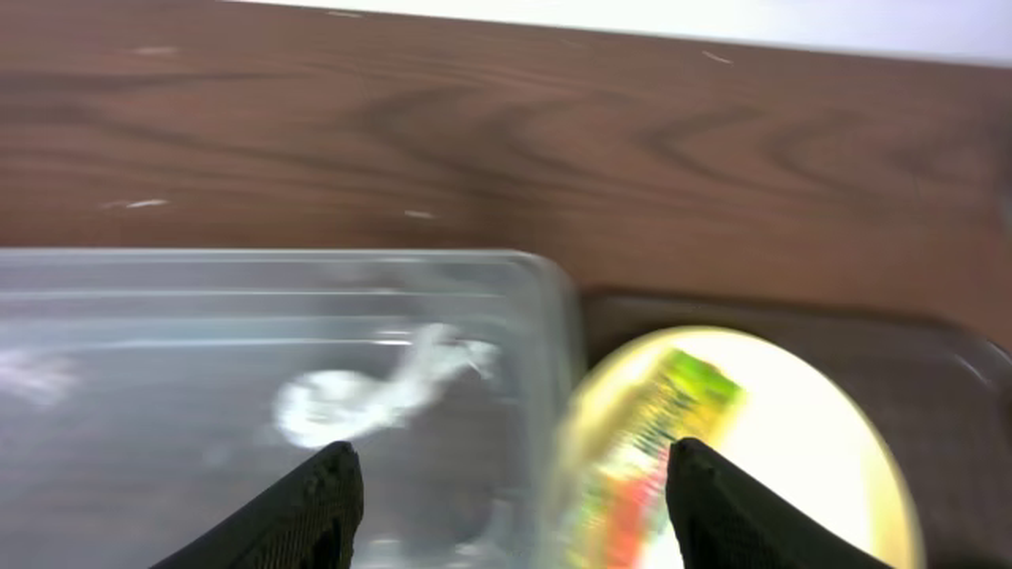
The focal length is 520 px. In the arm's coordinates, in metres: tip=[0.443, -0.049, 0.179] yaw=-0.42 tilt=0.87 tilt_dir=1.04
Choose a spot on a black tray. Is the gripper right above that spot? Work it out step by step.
Black tray: at (922, 372)
Where the gripper would land: (461, 491)
Offset right in the picture: about 0.281 m
Offset up in the picture: about 0.071 m
Picture right, in the arm's axes = (cos(yaw), sin(yaw)) = (cos(-0.42), sin(-0.42)) = (0.913, -0.408)
Picture up, in the arm's axes = (-sin(yaw), cos(yaw)) = (0.408, 0.913)
Move = offset right * picture right + offset up * picture up = 0.281 * (0.913, -0.408) + 0.071 * (0.408, 0.913) = (0.286, -0.050) m
Target = tip + move = (0.443, -0.049) + (0.286, -0.050) = (0.729, -0.099) m
Length of the move = sqrt(0.286^2 + (-0.050)^2) = 0.290 m
Lined up (within 0.02 m)? 0.290 >= 0.02, so no
